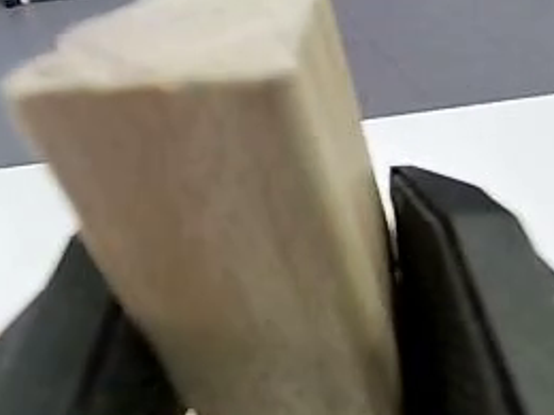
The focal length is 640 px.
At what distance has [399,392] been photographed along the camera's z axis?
0.241 feet

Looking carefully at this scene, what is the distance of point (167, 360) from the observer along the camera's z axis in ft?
0.226

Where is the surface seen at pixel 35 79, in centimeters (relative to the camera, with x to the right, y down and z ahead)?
(-2.1, -1.1, 5.5)

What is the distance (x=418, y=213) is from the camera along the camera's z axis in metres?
0.075

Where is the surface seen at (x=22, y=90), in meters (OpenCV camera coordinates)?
(-0.022, -0.010, 0.055)

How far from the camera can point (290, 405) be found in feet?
0.234

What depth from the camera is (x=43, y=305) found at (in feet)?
0.214

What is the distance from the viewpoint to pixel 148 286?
0.207ft

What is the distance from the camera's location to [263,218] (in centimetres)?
5.8

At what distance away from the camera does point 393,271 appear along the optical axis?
80mm

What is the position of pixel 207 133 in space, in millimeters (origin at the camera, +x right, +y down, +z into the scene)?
(-6, -6, 55)

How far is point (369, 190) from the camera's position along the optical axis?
7.4cm
